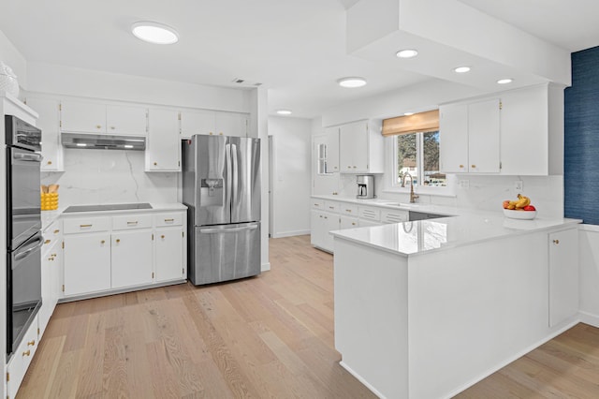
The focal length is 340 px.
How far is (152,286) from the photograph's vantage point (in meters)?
3.99

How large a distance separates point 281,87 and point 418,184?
234cm

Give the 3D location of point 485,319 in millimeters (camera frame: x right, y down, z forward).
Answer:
(1193, 772, 2213)

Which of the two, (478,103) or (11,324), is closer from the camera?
(11,324)

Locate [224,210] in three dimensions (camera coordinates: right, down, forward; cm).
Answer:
(-90, 13, 412)

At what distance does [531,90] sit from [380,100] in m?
2.07

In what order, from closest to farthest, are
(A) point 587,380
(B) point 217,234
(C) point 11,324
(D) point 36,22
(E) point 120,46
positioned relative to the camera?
(C) point 11,324 < (A) point 587,380 < (D) point 36,22 < (E) point 120,46 < (B) point 217,234

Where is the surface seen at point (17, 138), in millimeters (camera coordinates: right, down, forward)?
(-1600, -348, 1954)

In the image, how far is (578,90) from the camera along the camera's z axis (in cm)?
314

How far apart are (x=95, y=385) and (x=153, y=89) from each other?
322cm

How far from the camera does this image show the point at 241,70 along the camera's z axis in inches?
152

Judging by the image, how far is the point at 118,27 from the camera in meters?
2.75

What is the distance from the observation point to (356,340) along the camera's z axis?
7.29ft

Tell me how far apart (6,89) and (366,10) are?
2.25 meters

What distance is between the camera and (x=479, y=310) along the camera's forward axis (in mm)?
2178

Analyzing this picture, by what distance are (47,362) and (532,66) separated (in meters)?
4.29

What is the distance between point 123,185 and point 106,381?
2.68m

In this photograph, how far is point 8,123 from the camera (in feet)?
6.15

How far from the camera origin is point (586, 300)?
3.08m

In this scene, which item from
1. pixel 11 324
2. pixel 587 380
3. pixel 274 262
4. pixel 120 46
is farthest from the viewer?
pixel 274 262

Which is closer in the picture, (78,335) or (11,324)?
(11,324)

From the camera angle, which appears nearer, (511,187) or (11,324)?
(11,324)

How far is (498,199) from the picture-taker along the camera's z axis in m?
3.80
